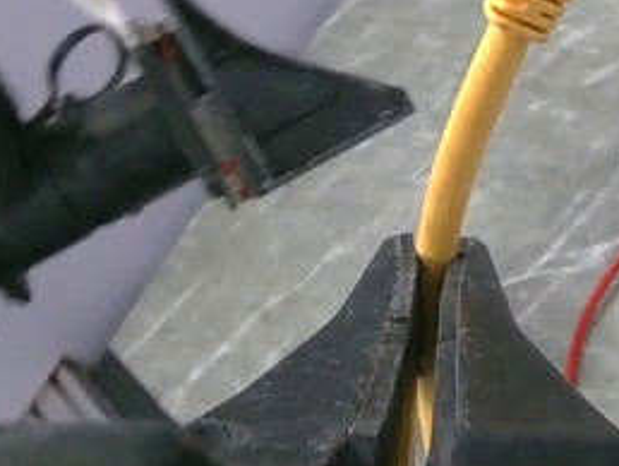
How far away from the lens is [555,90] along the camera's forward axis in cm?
63.9

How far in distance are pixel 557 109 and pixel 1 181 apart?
1.202ft

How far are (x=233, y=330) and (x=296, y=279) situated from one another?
67mm

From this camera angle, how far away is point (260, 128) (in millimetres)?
420

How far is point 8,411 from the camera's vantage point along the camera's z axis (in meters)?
0.889

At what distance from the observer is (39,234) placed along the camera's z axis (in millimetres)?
444

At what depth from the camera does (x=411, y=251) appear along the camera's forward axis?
0.444 feet

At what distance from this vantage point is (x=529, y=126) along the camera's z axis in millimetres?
643

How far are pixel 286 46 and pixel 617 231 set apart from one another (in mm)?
440

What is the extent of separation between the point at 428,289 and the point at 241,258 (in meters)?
0.676

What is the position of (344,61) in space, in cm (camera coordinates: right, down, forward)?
(3.1, -14.9, 81.7)

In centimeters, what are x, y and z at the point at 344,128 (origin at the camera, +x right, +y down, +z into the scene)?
(1.6, -4.7, 42.8)

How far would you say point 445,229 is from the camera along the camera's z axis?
0.424 ft

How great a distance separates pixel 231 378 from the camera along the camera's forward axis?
0.742 m

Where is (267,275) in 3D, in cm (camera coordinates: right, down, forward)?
(-3.0, 3.1, 76.3)

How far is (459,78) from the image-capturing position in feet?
2.334
